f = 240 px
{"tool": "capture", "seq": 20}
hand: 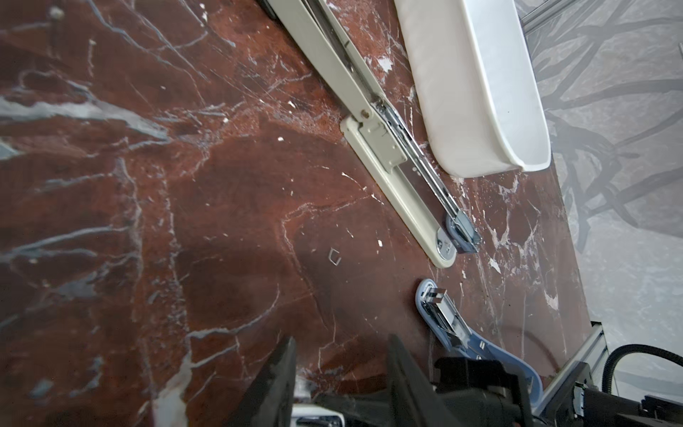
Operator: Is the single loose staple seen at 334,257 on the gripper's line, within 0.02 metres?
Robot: yep
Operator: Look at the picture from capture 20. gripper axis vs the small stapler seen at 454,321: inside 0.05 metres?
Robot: nope
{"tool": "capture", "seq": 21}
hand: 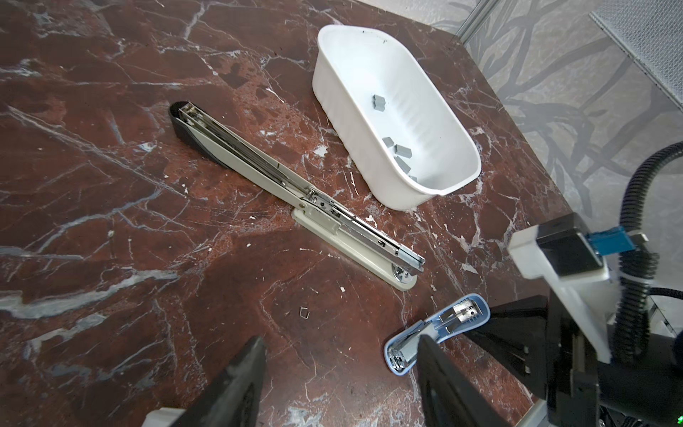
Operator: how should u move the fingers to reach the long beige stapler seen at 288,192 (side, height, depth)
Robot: Shift 0.046 metres to the left, 0.002 metres up and 0.149 metres forward.
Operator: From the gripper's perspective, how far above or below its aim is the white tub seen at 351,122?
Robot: Nudge it 0.050 metres up.
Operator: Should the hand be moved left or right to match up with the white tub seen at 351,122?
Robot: Pretty sure it's right.
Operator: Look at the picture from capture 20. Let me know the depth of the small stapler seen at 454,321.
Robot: Around 0.187 metres.
